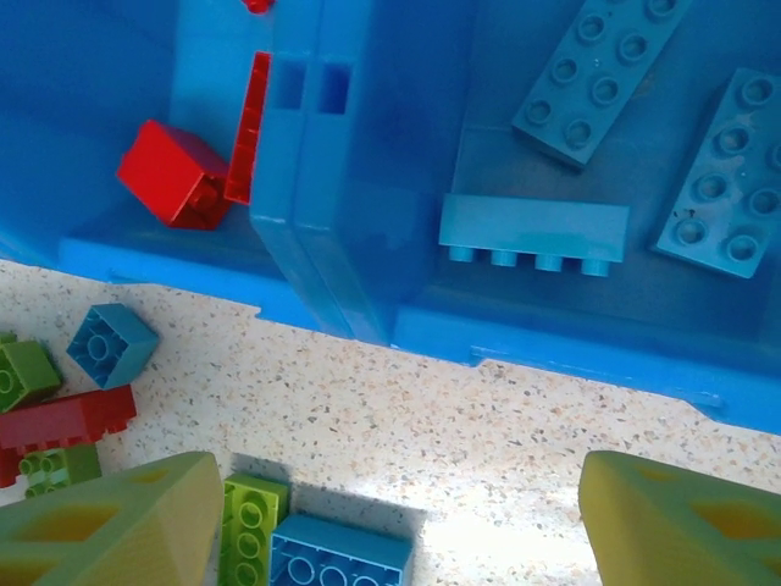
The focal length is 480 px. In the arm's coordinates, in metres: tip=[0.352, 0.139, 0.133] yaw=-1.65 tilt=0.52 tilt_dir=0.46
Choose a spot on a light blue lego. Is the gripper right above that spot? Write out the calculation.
Light blue lego: at (605, 54)
Going straight down, the gripper lands at: (476, 370)
Offset right in the picture ≈ 0.051 m
Offset up in the picture ≈ 0.119 m
Picture right, in the arm's axes = (cos(yaw), sin(yaw)) = (cos(-1.65), sin(-1.65)) = (-0.079, -0.997)
Picture up, in the arm's axes = (-sin(yaw), cos(yaw)) = (0.997, -0.079)
Move = offset right · picture right + offset up · picture up = 0.051 · (-0.079, -0.997) + 0.119 · (0.997, -0.079) = (0.115, -0.060) m
New position = tip + move = (0.352, 0.139) + (0.115, -0.060) = (0.467, 0.079) m
Distance to move = √(0.115² + (-0.060)²) = 0.130 m
Lined up (within 0.02 m)? 0.130 ≥ 0.02, so no
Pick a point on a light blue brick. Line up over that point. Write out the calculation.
Light blue brick: at (505, 226)
Going straight down, the gripper lands at: (476, 370)
Offset right in the picture ≈ 0.016 m
Offset up in the picture ≈ 0.057 m
Picture right, in the arm's axes = (cos(yaw), sin(yaw)) = (cos(-1.65), sin(-1.65)) = (-0.079, -0.997)
Picture up, in the arm's axes = (-sin(yaw), cos(yaw)) = (0.997, -0.079)
Move = offset right · picture right + offset up · picture up = 0.016 · (-0.079, -0.997) + 0.057 · (0.997, -0.079) = (0.056, -0.020) m
New position = tip + move = (0.352, 0.139) + (0.056, -0.020) = (0.408, 0.119) m
Distance to move = √(0.056² + (-0.020)²) = 0.059 m
Lined up already (within 0.02 m)? 0.059 ≥ 0.02, so no
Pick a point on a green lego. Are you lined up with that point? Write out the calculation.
Green lego: at (256, 503)
Going straight down, the gripper lands at: (476, 370)
Offset right in the picture ≈ -0.106 m
Offset up in the picture ≈ -0.069 m
Picture right, in the arm's axes = (cos(yaw), sin(yaw)) = (cos(-1.65), sin(-1.65)) = (-0.079, -0.997)
Picture up, in the arm's axes = (-sin(yaw), cos(yaw)) = (0.997, -0.079)
Move = offset right · picture right + offset up · picture up = -0.106 · (-0.079, -0.997) + (-0.069) · (0.997, -0.079) = (-0.060, 0.111) m
New position = tip + move = (0.352, 0.139) + (-0.060, 0.111) = (0.292, 0.250) m
Distance to move = √((-0.060)² + 0.111²) = 0.126 m
Lined up (within 0.02 m)? 0.126 ≥ 0.02, so no
